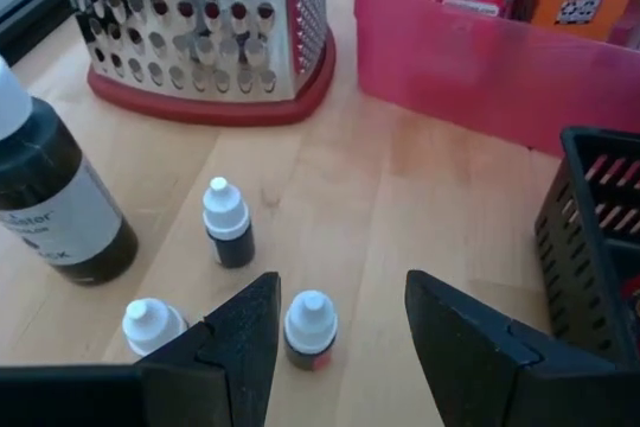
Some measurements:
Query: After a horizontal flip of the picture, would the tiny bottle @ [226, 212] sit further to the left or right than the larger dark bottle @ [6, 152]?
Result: left
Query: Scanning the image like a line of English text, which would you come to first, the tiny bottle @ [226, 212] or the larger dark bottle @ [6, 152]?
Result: the larger dark bottle
